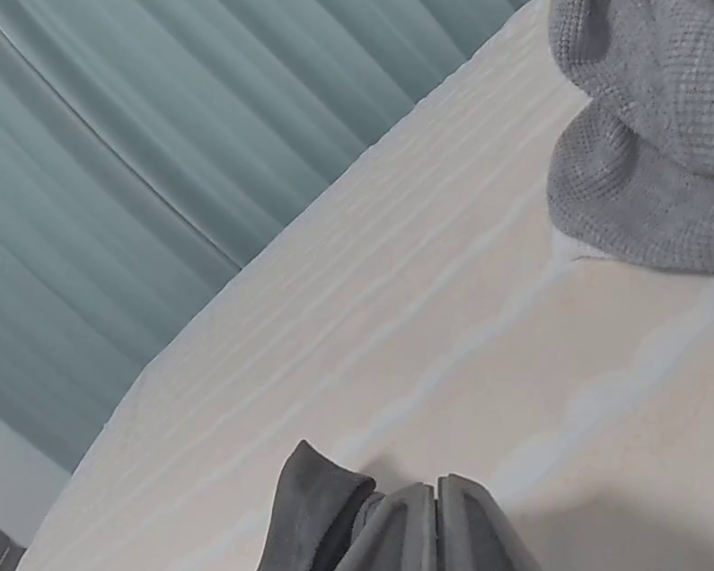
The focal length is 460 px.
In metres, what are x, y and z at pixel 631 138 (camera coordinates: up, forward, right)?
(0.056, 0.154, 0.105)

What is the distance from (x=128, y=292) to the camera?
167.6 cm

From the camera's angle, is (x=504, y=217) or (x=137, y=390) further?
(x=137, y=390)

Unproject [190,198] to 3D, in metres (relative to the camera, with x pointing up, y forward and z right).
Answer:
(0.275, 1.488, -0.549)

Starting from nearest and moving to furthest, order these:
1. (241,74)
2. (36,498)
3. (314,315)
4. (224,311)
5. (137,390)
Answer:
(314,315) → (224,311) → (137,390) → (241,74) → (36,498)

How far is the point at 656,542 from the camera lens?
0.087m

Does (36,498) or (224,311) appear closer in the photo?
(224,311)

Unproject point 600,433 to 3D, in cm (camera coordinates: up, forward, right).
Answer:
(-4.4, 12.1, 6.9)

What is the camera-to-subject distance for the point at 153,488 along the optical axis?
431mm

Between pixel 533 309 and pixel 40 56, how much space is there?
173.9 centimetres

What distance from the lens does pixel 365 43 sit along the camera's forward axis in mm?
1227

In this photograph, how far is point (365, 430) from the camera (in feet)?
0.731

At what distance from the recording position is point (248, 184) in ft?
4.776

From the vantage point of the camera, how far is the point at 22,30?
1.245 m

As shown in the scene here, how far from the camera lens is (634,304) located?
141 millimetres

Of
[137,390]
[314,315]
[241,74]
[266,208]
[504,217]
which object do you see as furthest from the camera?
[266,208]

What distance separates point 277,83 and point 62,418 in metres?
1.850

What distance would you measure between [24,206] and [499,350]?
6.256 feet

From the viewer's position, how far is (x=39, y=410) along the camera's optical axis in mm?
2028

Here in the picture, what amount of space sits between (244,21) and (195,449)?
1221mm

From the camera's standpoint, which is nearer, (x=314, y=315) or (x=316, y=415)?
(x=316, y=415)

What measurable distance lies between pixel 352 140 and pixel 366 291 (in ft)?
3.603

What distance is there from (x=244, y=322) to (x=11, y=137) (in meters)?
1.435
